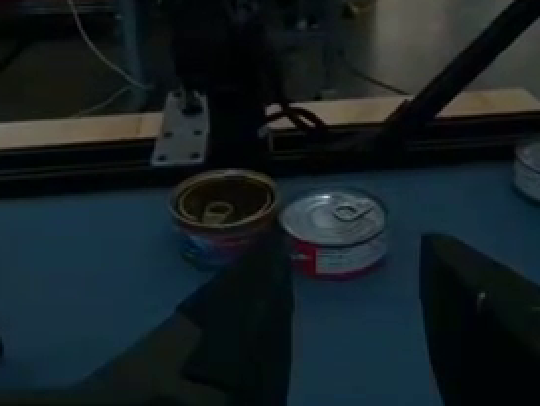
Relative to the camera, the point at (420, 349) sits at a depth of 0.411 m.
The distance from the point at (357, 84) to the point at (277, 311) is 2.883 m.
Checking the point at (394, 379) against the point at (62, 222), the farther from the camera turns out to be the point at (62, 222).
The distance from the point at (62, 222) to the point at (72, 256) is 0.056 m.
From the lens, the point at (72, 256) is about 0.521 m away.
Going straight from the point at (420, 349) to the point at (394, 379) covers 0.031 m.
